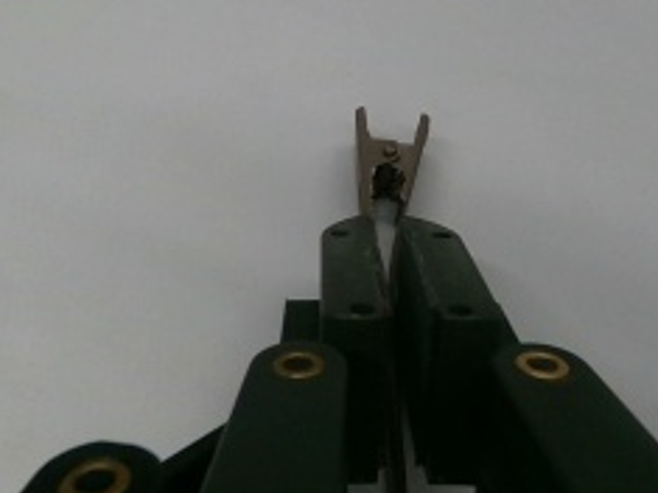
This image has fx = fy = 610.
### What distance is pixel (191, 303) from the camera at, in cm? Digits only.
11.5

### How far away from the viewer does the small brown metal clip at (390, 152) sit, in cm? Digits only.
11.8

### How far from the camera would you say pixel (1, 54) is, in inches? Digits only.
5.9

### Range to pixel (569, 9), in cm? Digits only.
15.0

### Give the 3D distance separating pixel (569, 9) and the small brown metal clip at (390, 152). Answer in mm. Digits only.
71

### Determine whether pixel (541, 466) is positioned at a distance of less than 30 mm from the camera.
No

